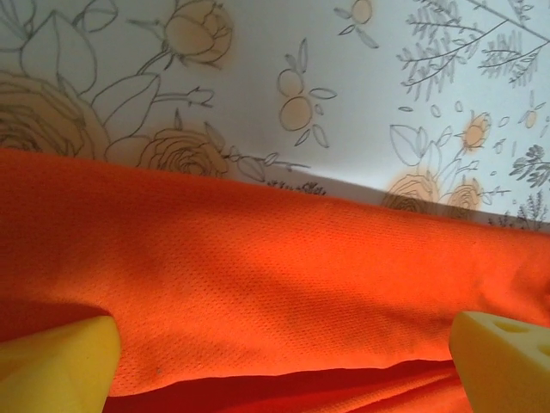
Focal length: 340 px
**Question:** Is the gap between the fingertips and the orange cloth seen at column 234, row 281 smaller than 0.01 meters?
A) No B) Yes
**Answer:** A

